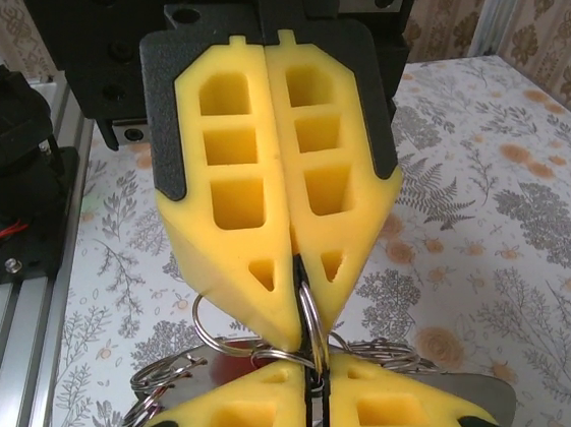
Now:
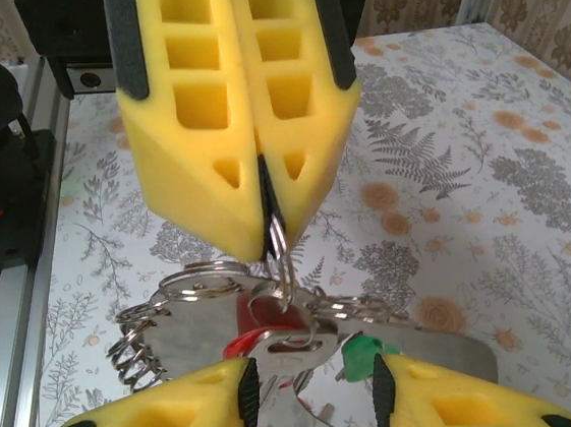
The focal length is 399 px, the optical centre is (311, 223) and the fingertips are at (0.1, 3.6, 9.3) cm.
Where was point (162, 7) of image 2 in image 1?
[201, 100]
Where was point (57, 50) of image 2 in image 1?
[104, 113]
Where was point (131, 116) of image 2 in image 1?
[168, 216]
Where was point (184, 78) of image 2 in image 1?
[221, 175]
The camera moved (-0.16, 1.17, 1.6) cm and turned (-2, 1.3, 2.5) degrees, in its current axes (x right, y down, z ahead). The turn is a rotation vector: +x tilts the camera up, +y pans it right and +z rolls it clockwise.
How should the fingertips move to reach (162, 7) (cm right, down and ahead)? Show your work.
Match in image 1: (201, 100)
Lens distortion: small
Corrected for the turn = (201, 100) rotated by (2, -1.3, -2.5) degrees = (184, 89)
Parallax in y = 89 - 7 = 82 px
Pixels from centre = 89 - 223 = -134 px
Depth = (focal length * move down - pixels from centre * move ahead) / parallax = (399 * 1.17 - (-134) * 1.6) / 82 = (466.83 - (-214.4)) / 82 = 681.23 / 82 = 8.3 cm
Right of the camera = (x - centre x) * depth / focal length = (162 - 311) * 8.3 / 399 = -3.1 cm
Down from the camera = (y - centre y) * depth / focal length = (7 - 223) * 8.3 / 399 = -4.5 cm
Offset = (right, down, depth) - fingertips = (-3.1, -4.5, 8.3) - (0.1, 3.6, 9.3) = (-3.2, -8.1, -1.0) cm
Between the fingers? no
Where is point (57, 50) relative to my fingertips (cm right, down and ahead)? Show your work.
Match in image 1: (104, 113)
Lens distortion: small
Corrected for the turn = (104, 113) rotated by (2, -1.3, -2.5) degrees = (85, 106)
Parallax in y = 106 - 50 = 56 px
Pixels from centre = 106 - 223 = -117 px
Depth = (focal length * move down - pixels from centre * move ahead) / parallax = (399 * 1.17 - (-117) * 1.6) / 56 = (466.83 - (-187.2)) / 56 = 654.03 / 56 = 11.7 cm
Right of the camera ≈ -7.6 cm
Down from the camera ≈ -5.2 cm
Offset = (right, down, depth) - fingertips = (-7.6, -5.2, 11.7) - (0.1, 3.6, 9.3) = (-7.7, -8.8, 2.4) cm
Between the fingers? no
